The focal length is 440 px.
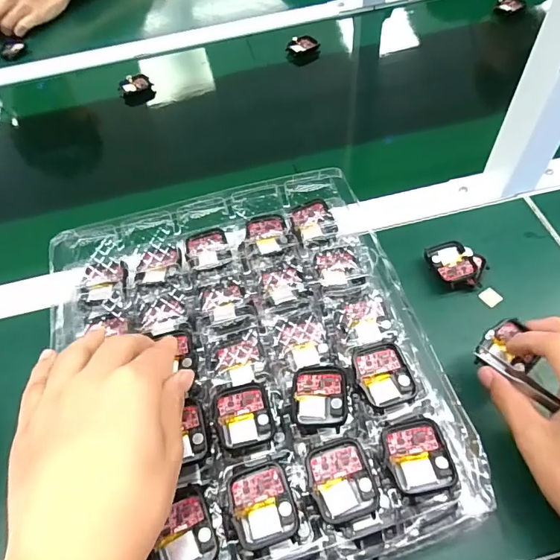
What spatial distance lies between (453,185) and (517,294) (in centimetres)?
14.1

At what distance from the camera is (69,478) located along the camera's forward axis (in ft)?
0.643

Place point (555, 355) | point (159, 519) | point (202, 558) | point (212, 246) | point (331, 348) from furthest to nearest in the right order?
point (212, 246), point (331, 348), point (555, 355), point (202, 558), point (159, 519)

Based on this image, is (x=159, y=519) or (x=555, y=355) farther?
(x=555, y=355)

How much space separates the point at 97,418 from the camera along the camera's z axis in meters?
0.210

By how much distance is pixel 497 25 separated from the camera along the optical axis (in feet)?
2.187

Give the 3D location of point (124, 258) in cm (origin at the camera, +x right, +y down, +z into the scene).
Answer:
(-13.5, -1.8, 37.9)

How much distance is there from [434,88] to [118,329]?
0.688 metres

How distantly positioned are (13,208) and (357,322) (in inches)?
41.83

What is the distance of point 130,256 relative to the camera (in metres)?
0.379

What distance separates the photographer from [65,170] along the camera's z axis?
1.121 meters

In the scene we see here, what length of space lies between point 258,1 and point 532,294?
2.215 feet

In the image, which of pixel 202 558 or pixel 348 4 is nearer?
pixel 202 558

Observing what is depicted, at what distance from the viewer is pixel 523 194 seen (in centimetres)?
46.4

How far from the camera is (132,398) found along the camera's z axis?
21.8 cm

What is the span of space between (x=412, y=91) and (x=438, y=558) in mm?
725

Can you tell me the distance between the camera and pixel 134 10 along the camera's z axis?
910mm

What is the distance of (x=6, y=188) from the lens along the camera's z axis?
1.067m

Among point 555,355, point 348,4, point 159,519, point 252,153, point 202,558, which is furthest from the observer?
point 252,153

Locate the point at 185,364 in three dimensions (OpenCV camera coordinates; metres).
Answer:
(-0.069, 0.062, 0.318)

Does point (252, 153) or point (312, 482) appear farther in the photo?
point (252, 153)

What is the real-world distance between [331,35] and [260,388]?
0.664 metres

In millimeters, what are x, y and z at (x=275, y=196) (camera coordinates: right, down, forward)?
(-4, -77, 400)
